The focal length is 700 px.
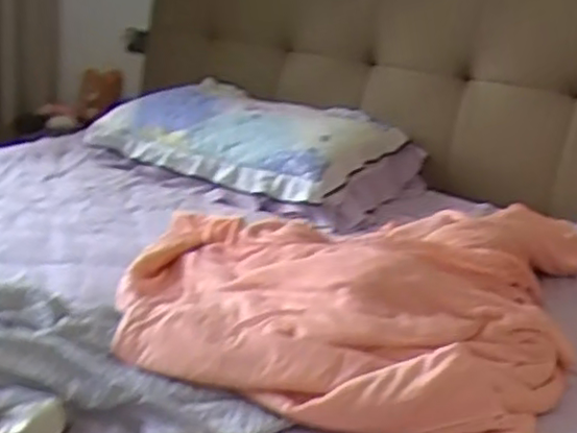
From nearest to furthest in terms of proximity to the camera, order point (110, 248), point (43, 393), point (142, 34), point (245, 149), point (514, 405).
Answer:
point (43, 393), point (514, 405), point (110, 248), point (245, 149), point (142, 34)

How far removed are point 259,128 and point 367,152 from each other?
1.036 feet

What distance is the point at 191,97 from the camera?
194.1 cm

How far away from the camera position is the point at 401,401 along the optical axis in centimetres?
85.2

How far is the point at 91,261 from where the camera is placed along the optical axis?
4.226 ft

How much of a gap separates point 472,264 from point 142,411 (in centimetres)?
57.5

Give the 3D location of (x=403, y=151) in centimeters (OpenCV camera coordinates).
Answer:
(32.4, -18.2, 197.1)

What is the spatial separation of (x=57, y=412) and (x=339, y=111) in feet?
4.56

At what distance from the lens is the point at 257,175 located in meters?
1.69

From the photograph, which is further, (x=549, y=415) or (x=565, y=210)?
(x=565, y=210)

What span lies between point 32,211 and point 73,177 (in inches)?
8.88

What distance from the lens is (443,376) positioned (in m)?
0.87

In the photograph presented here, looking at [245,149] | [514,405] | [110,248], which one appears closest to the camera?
[514,405]

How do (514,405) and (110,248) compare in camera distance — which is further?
(110,248)

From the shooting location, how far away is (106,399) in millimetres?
828

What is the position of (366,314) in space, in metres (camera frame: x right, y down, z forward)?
(0.109, 0.136, 0.961)

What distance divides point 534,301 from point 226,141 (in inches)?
34.26

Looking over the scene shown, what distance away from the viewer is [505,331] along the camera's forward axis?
979 mm

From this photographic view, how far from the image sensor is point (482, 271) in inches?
43.55

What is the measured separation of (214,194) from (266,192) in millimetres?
133

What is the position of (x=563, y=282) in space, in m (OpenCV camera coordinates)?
(0.576, 0.138, 1.451)

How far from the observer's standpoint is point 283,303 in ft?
3.37
